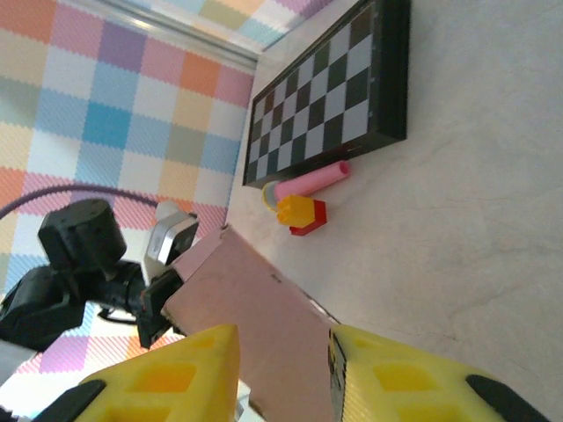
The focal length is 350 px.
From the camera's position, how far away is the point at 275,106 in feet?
1.92

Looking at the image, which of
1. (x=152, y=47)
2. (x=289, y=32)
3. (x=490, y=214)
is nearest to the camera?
(x=490, y=214)

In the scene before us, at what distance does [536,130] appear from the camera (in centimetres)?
25.4

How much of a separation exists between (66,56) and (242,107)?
39.5 cm

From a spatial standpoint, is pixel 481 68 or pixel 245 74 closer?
pixel 481 68

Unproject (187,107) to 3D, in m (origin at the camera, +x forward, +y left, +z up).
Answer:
(0.831, 0.216, 0.252)

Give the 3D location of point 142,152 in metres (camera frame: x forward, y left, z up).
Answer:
(0.799, 0.312, 0.139)

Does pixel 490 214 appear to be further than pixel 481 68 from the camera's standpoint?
No

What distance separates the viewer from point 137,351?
84.0cm

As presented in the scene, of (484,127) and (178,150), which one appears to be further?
(178,150)

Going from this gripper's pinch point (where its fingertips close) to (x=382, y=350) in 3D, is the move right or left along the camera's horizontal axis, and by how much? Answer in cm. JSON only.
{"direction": "right", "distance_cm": 2.1}

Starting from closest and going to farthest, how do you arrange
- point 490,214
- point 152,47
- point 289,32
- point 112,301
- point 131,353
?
point 490,214
point 112,301
point 289,32
point 152,47
point 131,353

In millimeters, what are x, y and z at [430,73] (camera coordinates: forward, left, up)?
(352, -157, 143)

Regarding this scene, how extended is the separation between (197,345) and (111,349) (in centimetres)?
87.2

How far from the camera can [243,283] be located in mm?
137

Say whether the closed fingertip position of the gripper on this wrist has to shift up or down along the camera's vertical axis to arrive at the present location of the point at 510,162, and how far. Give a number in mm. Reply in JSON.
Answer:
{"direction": "up", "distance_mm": 74}

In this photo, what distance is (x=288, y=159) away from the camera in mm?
510

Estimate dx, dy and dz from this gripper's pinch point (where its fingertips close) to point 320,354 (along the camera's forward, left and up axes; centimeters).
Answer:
(3.6, -1.5, -1.8)

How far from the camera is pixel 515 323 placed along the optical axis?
245 mm

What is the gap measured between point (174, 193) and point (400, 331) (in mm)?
649

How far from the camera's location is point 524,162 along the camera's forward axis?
0.847 ft

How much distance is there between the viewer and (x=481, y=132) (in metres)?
0.29

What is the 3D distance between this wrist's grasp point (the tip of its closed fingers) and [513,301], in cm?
23.3

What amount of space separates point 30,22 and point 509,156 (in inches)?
33.68

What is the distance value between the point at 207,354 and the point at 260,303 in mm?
62

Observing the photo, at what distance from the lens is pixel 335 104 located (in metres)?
0.42

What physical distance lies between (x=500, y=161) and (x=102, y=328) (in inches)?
33.24
